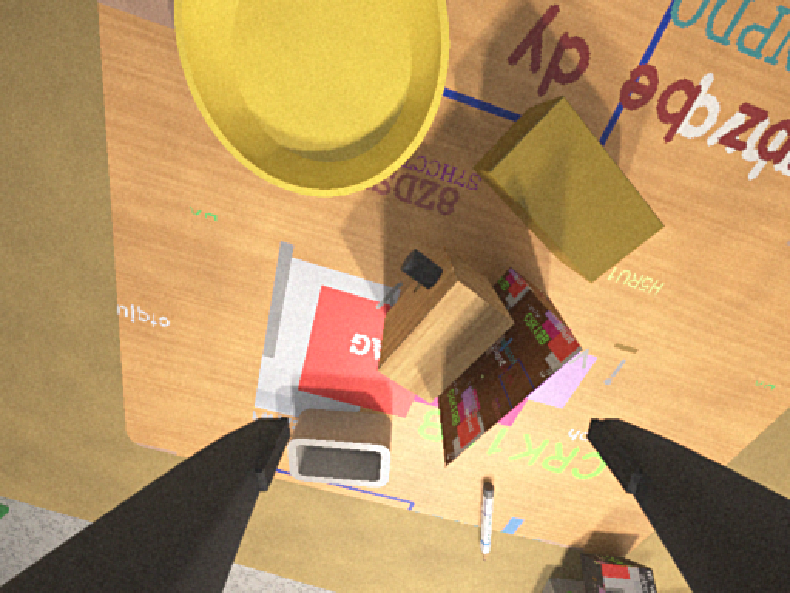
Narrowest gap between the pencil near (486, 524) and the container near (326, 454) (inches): 3.5
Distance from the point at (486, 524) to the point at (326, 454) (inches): 6.3
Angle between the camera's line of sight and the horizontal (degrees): 66
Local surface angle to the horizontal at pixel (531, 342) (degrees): 90
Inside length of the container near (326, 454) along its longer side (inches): 2.4
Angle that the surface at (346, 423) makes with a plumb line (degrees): 0
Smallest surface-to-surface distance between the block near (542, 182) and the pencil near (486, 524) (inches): 7.9
